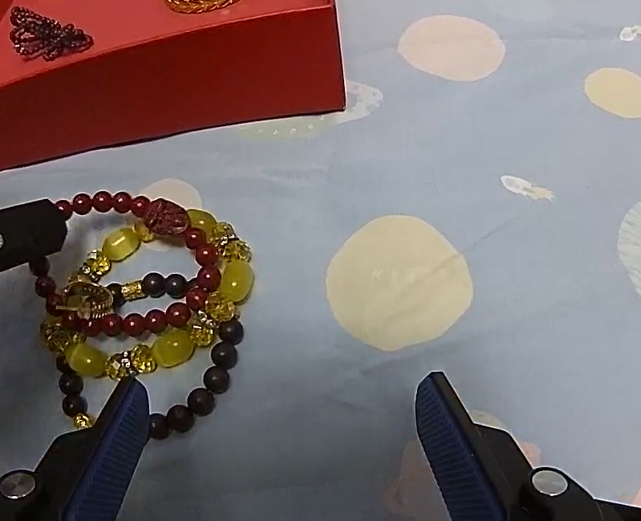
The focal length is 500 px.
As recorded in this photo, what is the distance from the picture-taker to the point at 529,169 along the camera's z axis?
0.554 feet

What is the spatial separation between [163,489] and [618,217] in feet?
0.58

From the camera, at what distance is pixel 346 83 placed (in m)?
0.20

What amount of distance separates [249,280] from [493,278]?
3.05 inches

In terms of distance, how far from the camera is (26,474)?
0.07 metres

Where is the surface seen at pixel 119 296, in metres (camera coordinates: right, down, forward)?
(-0.069, 0.012, 0.161)

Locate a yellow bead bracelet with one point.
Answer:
(234,282)

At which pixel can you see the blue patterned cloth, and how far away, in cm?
(561, 123), 17.7 cm

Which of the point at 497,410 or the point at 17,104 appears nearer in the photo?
the point at 497,410

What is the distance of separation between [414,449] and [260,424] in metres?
0.04

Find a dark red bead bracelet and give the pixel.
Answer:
(119,203)

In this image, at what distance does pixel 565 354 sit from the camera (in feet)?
0.45

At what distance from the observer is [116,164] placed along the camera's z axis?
192 millimetres

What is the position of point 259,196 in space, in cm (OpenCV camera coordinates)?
(-2.2, -2.3, 17.6)

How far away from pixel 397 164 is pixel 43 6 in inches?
10.99

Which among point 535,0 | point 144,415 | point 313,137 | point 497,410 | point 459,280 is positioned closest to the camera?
point 144,415

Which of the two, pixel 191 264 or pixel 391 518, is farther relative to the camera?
pixel 191 264

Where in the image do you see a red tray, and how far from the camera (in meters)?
(119, 123), 0.183 meters

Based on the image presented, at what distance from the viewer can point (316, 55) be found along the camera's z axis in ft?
0.53

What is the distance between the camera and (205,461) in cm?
13.6

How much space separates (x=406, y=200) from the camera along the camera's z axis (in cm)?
16.9
